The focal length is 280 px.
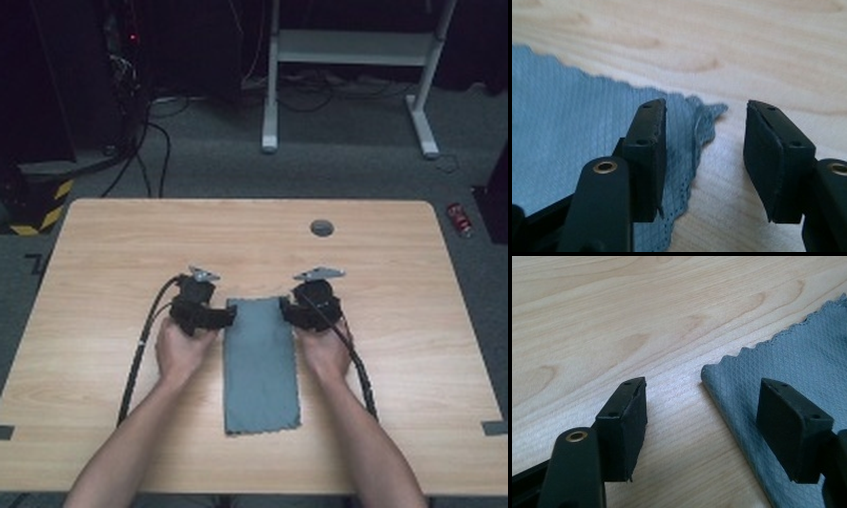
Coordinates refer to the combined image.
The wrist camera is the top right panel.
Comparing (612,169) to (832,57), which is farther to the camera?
(832,57)

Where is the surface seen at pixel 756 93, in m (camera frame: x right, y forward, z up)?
(0.035, 0.126, 0.015)

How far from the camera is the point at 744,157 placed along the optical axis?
111 millimetres

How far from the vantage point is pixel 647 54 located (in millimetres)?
141

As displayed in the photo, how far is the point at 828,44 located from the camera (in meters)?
0.135

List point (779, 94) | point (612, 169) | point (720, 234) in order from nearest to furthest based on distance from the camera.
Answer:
point (612, 169), point (720, 234), point (779, 94)

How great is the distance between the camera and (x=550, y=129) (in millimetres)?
126

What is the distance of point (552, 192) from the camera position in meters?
0.108

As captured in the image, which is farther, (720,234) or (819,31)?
(819,31)

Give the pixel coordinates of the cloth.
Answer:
(529, 140)

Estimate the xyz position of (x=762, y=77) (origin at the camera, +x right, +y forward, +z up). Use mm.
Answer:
(39, 129, 23)

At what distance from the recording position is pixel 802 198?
72 mm

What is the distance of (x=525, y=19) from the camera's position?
0.161 metres

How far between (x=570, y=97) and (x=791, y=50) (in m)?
0.110

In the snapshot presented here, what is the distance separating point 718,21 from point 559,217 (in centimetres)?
12.4

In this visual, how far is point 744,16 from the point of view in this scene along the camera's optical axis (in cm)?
14.8

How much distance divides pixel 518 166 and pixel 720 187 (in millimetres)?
84
